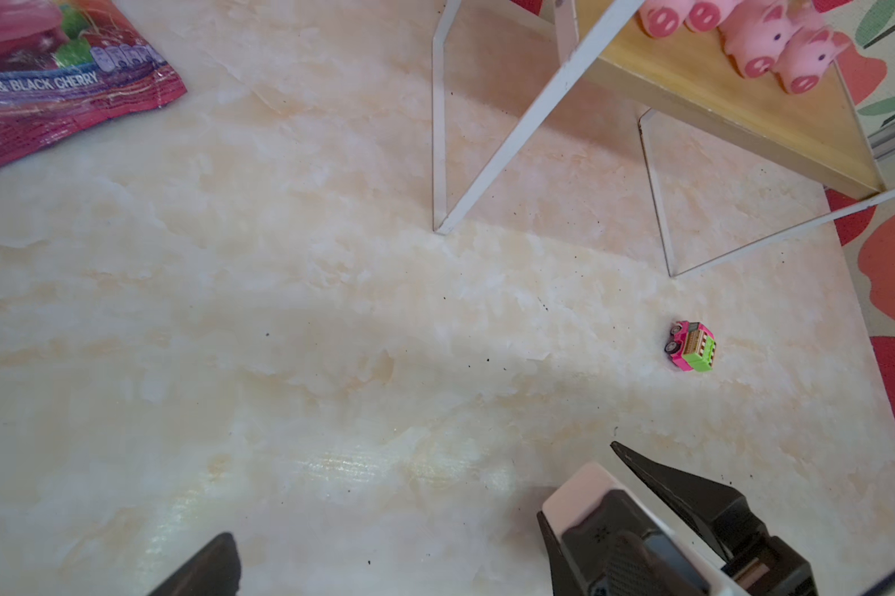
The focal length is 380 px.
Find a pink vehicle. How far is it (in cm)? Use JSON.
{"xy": [689, 348], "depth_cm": 36.4}
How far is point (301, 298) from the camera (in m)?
0.261
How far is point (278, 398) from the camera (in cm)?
23.9
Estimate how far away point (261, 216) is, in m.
0.266
